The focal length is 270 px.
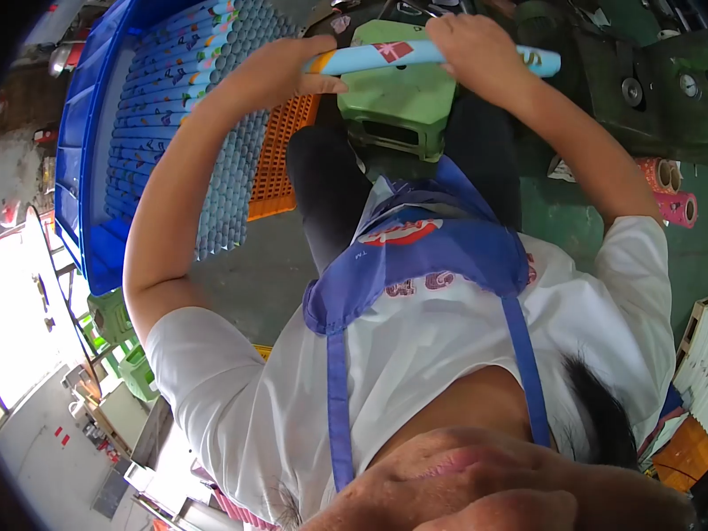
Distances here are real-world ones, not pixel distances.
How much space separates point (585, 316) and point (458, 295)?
11.5cm

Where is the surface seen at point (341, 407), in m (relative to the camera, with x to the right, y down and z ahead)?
(-0.010, 0.098, 0.171)

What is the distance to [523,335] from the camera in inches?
6.70

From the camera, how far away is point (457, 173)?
1.669 ft

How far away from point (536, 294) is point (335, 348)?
166mm

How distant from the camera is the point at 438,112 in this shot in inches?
21.14

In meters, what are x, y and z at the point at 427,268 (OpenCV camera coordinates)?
(0.055, 0.002, 0.200)

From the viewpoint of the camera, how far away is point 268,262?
129.9 cm

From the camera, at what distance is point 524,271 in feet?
0.674

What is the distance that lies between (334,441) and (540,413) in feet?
0.462

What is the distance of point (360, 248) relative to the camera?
0.914 ft

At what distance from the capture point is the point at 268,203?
95.0 centimetres

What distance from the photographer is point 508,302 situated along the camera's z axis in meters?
0.191

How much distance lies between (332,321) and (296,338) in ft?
0.111

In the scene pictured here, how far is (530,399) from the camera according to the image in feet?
0.450

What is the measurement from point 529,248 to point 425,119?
45.4cm

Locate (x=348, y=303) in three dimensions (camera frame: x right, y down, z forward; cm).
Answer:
(-0.5, 3.3, 23.1)
